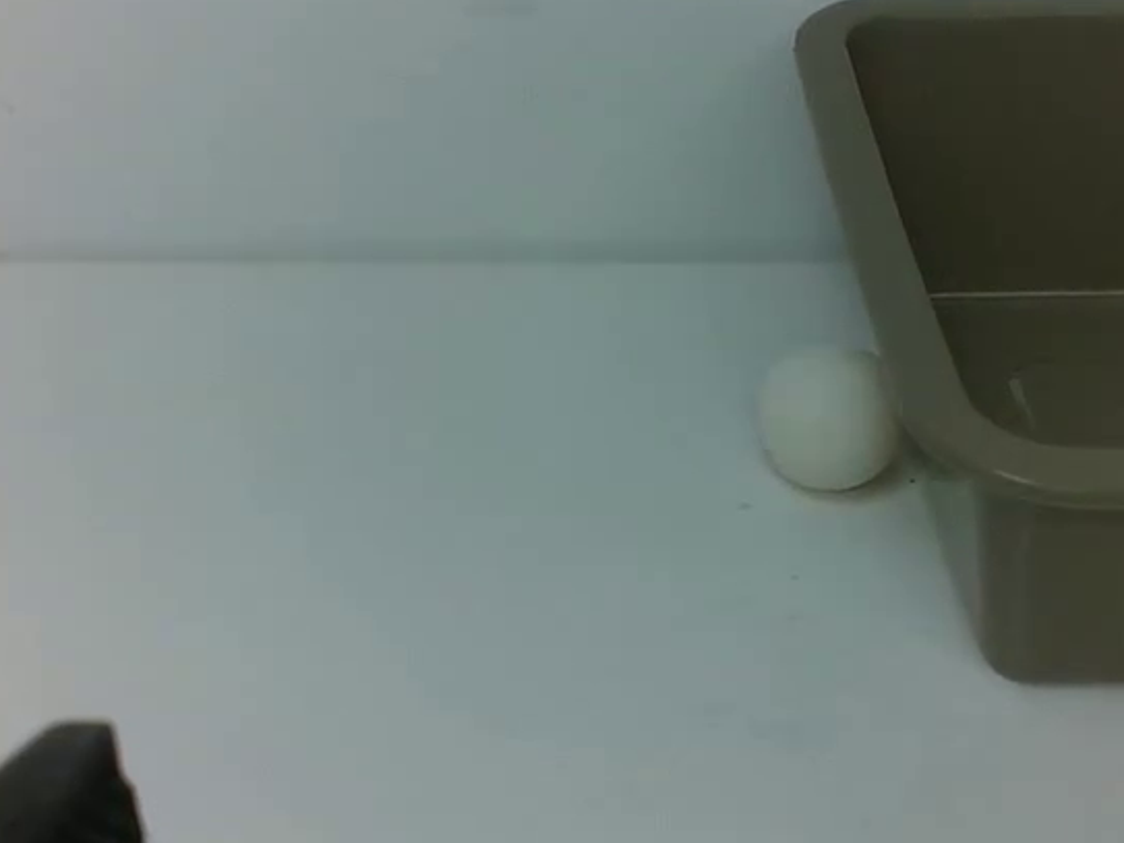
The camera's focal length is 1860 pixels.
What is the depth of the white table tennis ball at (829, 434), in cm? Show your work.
True size ≈ 3.9 cm
Edge pixels: (804, 350), (845, 486)
Size in the image = sqrt((845 - 804)^2 + (486 - 350)^2) = 142 px
Distance = focal length * true size / size in the image = 1860 * 3.9 / 142 = 51.1 cm
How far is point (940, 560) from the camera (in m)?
0.494
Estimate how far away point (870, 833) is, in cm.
41.8
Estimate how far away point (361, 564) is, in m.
0.485
